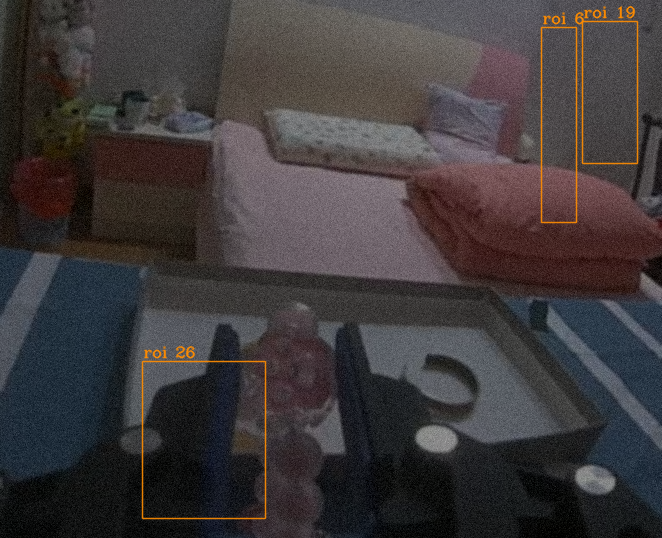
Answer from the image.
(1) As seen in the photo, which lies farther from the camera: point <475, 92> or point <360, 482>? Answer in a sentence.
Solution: Out of point <475, 92> and point <360, 482>, the one further from the camera is point <475, 92>.
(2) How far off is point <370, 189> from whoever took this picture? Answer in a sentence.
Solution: From the viewpoint of this photo, point <370, 189> is 177 cm away.
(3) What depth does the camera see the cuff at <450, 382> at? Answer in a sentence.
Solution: The camera's distance to the cuff at <450, 382> comes out to 41 cm.
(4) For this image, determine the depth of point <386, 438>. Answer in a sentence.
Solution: Point <386, 438> is at a depth of 8 cm.
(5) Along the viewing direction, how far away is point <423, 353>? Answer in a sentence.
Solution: The image puts point <423, 353> at a depth of 45 cm.
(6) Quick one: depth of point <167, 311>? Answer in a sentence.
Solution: The depth of point <167, 311> is 42 cm.
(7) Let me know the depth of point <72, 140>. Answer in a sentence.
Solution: The distance from the camera to point <72, 140> is 188 cm.
